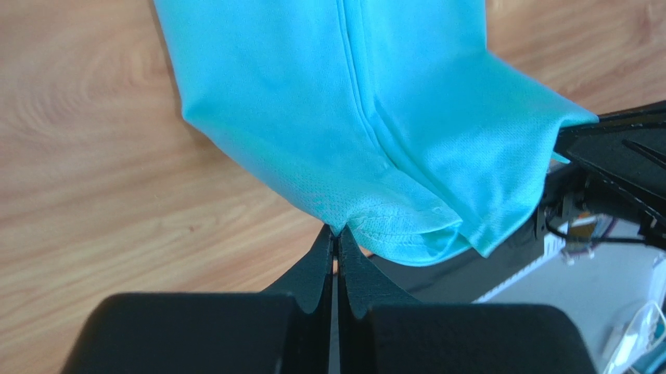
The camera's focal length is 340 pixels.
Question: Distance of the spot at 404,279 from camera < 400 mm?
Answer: Yes.

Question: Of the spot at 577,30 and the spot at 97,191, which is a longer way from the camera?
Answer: Probably the spot at 577,30.

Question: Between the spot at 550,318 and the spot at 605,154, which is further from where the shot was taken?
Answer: The spot at 605,154 is more distant.

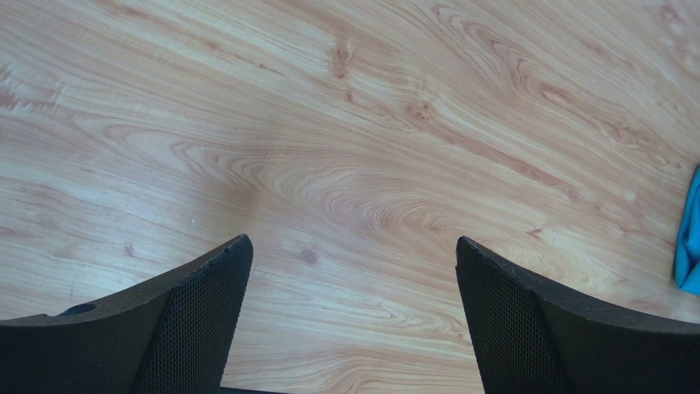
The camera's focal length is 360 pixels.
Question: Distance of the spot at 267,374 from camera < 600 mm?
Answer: Yes.

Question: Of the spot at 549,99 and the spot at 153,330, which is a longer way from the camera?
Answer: Probably the spot at 549,99.

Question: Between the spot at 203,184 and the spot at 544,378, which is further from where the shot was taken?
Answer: The spot at 203,184 is more distant.

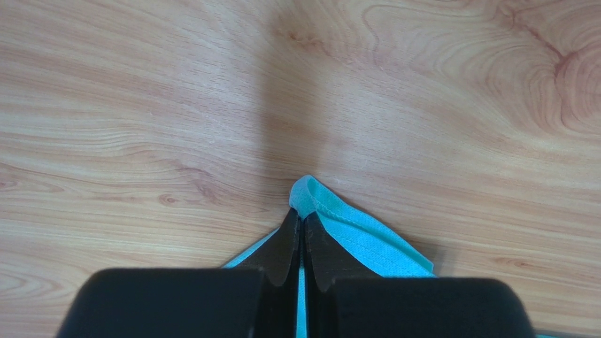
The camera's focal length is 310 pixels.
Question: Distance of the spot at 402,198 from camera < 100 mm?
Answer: No.

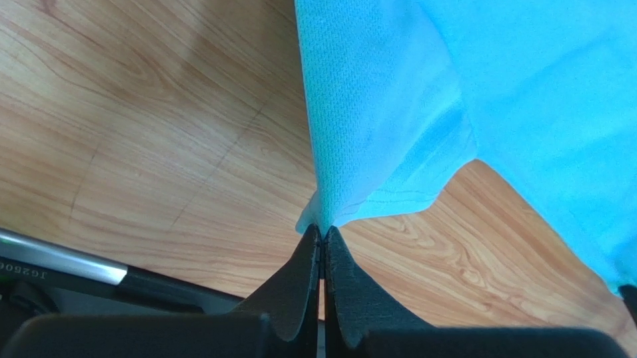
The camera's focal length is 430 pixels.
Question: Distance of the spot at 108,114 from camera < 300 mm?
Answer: Yes.

